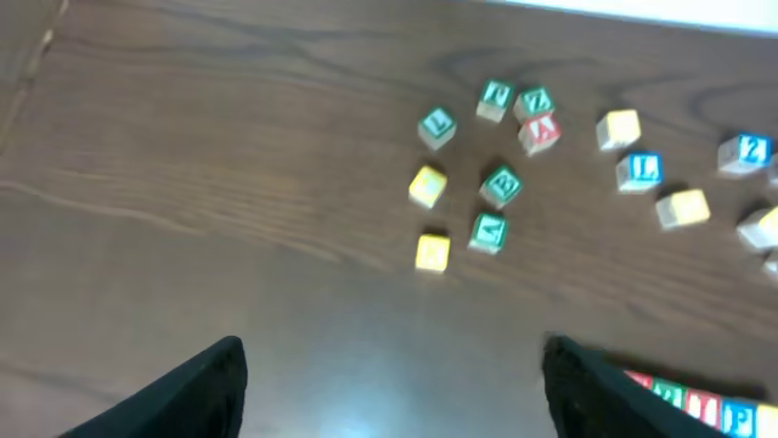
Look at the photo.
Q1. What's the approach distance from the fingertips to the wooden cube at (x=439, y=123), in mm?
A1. 358mm.

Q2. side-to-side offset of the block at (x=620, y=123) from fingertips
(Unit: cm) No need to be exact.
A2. Right by 24cm.

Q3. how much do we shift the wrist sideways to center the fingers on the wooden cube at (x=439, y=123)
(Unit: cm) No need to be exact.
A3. Right by 5cm.

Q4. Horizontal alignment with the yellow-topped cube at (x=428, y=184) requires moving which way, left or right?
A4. Right.

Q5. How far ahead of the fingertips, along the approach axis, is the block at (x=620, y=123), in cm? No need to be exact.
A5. 35cm.

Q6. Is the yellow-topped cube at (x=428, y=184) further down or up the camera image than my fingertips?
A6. Up.

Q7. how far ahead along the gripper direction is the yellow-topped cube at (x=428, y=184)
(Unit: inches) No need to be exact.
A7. 12in.

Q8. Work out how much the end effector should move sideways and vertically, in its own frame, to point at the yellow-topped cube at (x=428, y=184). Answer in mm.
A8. Right by 38mm, then down by 77mm.

